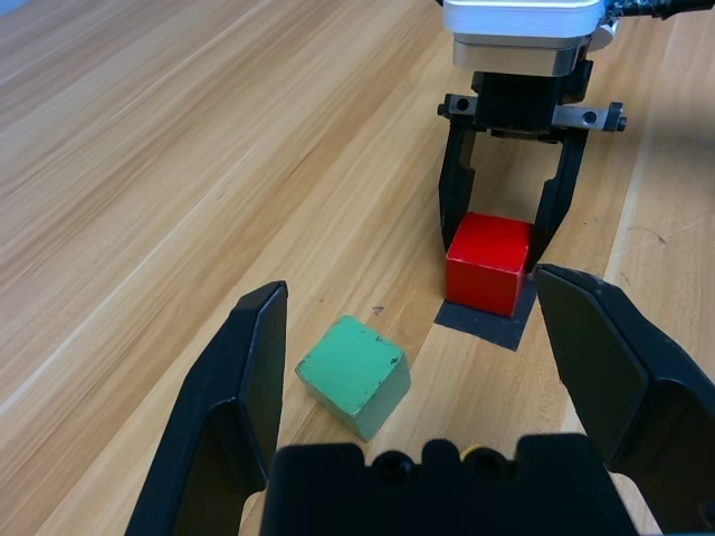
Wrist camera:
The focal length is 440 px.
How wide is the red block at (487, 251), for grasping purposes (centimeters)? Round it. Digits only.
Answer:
4
